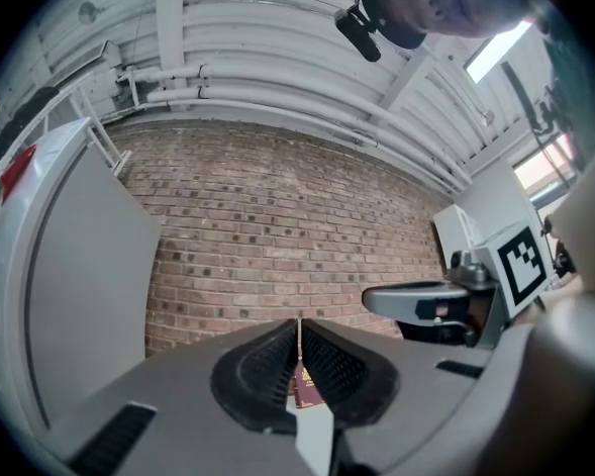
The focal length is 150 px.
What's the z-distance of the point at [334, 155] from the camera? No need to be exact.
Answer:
That's 120 centimetres.
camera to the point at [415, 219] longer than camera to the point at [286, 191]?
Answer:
yes
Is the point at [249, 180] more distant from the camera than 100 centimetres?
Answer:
no
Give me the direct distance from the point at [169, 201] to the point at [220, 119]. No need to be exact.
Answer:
Close to 87 centimetres.
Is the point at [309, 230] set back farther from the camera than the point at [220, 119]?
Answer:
no
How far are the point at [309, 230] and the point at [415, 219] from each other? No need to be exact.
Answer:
About 111 centimetres apart.
